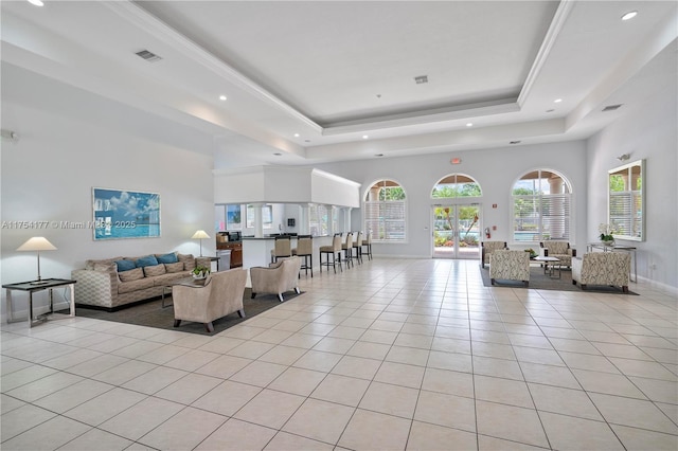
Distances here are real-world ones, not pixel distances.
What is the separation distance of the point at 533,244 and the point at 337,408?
1043 centimetres

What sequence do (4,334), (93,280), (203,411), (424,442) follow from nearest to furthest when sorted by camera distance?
(424,442) < (203,411) < (4,334) < (93,280)

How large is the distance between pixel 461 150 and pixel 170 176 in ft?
29.5

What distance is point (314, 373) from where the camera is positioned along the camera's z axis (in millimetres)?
3033

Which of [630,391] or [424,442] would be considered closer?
[424,442]

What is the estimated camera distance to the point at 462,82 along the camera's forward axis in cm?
695

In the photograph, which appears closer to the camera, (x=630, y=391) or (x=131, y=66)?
(x=630, y=391)

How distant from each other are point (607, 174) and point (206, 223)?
34.0 feet

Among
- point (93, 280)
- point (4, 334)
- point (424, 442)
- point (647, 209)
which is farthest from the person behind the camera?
point (647, 209)

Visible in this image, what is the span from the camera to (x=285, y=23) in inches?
185

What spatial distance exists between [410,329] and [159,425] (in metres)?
2.88

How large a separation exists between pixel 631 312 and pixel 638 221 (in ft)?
10.6

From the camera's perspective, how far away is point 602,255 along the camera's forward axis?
241 inches

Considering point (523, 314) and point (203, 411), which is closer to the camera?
point (203, 411)

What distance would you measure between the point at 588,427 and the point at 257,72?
6.89 m

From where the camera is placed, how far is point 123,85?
552 cm

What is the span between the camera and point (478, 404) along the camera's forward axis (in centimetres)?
247

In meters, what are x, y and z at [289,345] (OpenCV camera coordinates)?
(-0.56, 1.37, 3.71)

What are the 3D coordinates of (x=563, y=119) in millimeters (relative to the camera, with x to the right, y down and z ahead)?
(6166, -2930, 8945)

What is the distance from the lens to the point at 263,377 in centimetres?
298

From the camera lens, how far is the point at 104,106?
6.07m

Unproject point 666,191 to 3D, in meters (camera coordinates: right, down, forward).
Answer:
(6.03, -0.63, 5.98)

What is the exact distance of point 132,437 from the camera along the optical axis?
217cm
